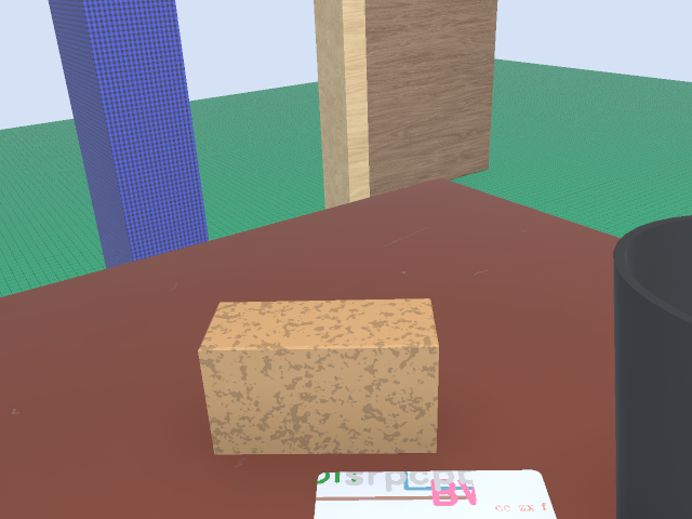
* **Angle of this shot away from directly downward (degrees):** 65 deg
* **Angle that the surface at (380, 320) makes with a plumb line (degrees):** 90 deg
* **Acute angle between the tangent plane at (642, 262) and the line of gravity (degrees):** 8 deg
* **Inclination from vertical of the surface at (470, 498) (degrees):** 90 deg
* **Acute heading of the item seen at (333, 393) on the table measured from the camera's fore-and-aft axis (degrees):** 87 deg
